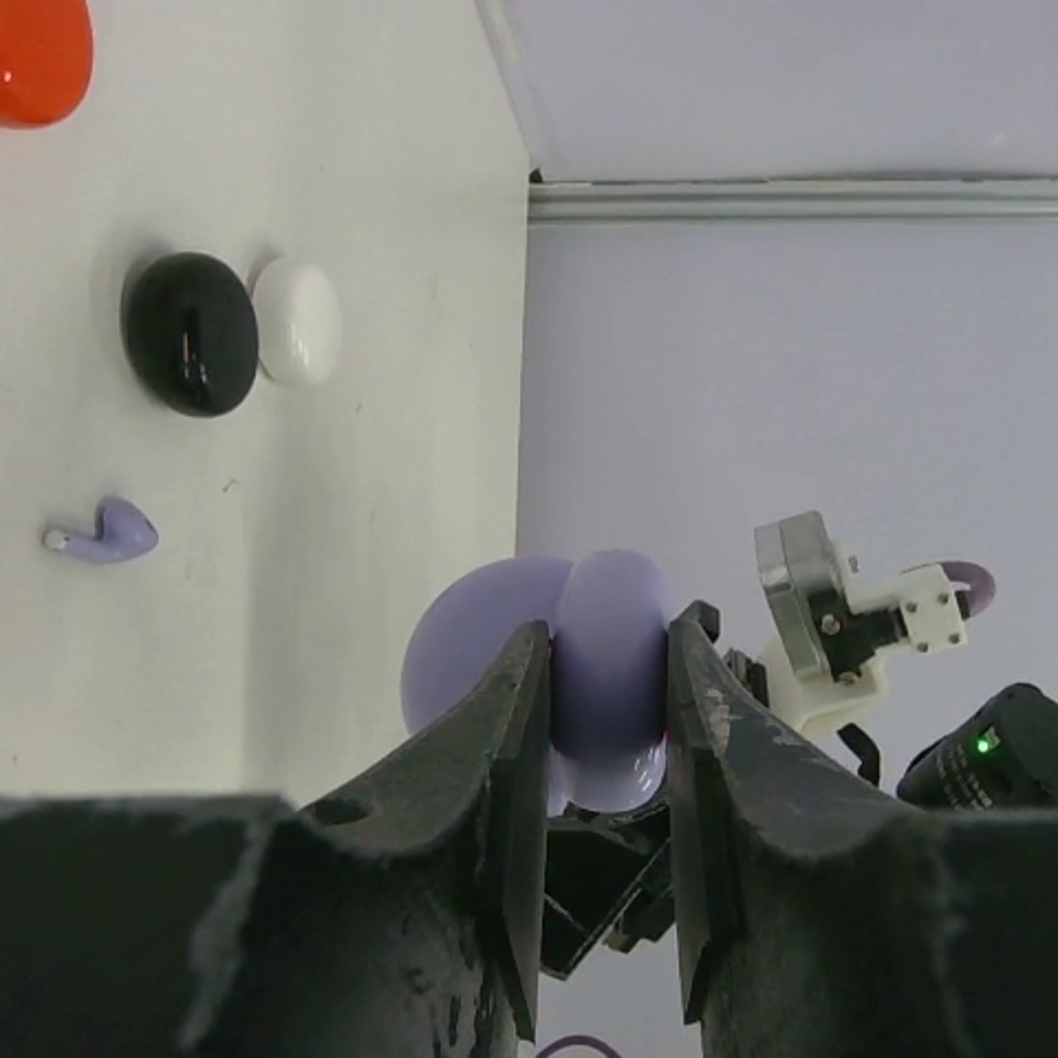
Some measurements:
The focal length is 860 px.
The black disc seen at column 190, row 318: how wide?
40 mm
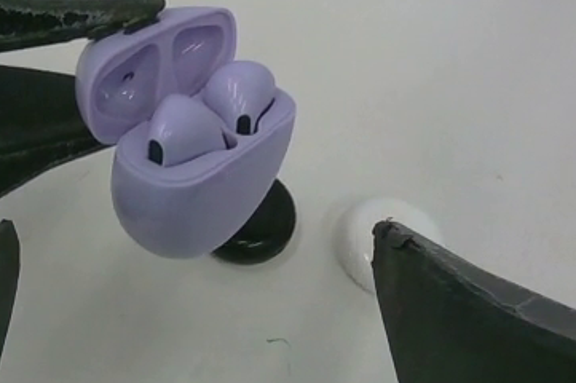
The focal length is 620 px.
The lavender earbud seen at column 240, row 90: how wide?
14 mm
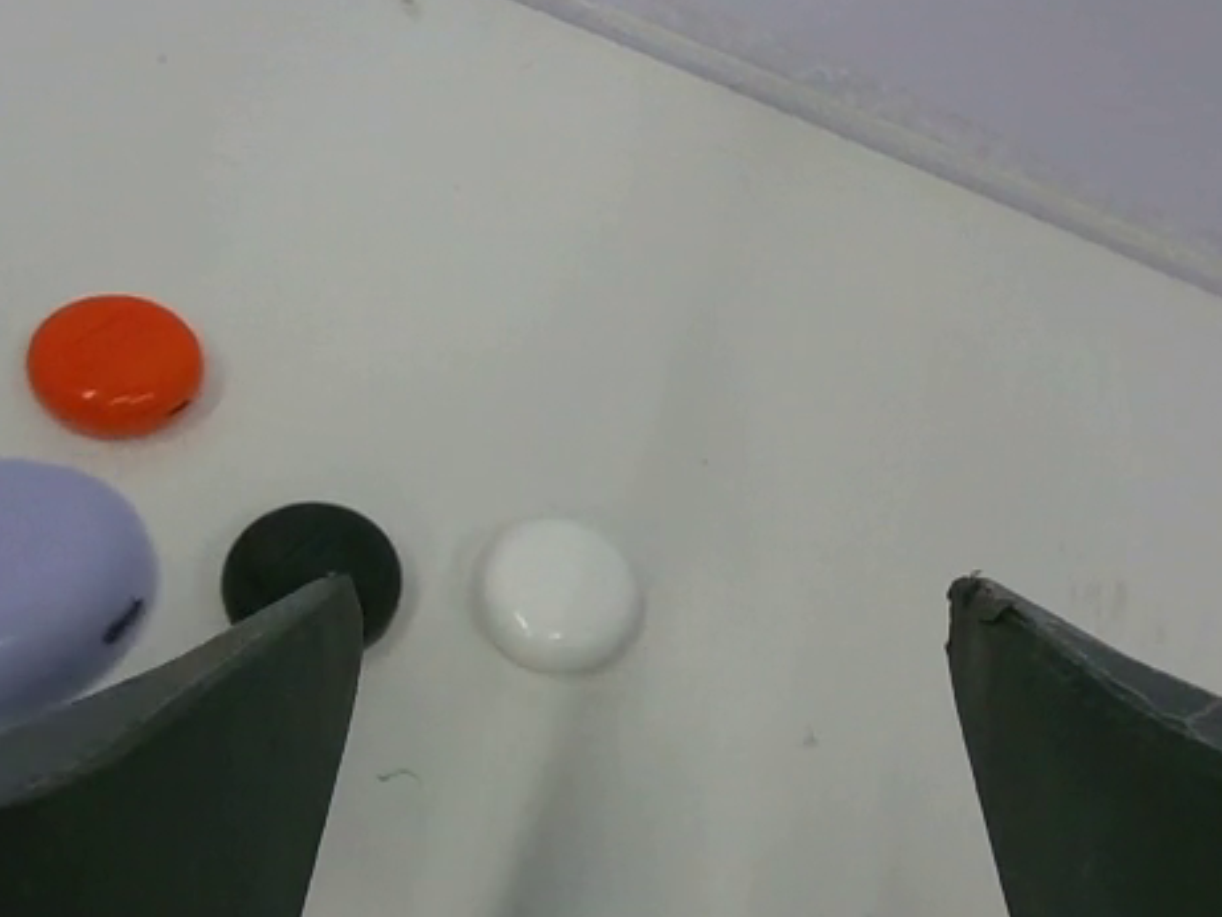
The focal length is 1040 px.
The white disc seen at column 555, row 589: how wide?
48 mm
